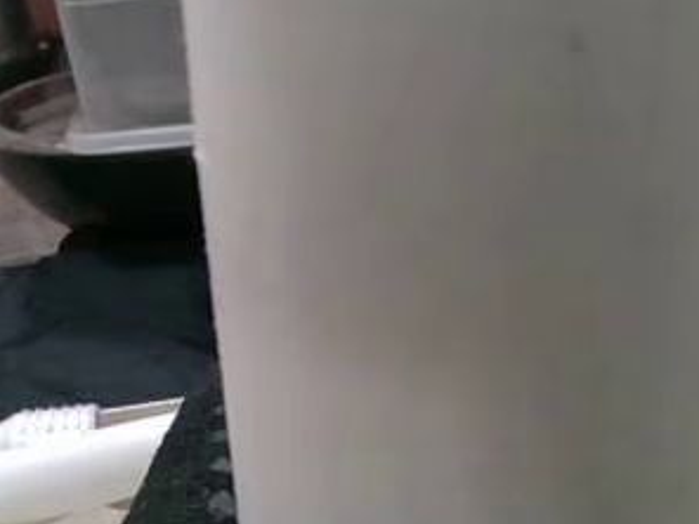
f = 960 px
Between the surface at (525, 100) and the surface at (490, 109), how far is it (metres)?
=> approx 0.002 m
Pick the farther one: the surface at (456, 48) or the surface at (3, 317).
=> The surface at (3, 317) is deeper.
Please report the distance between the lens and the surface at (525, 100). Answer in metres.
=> Estimated at 0.051 m.
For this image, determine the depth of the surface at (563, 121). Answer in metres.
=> Roughly 0.052 m from the viewpoint.
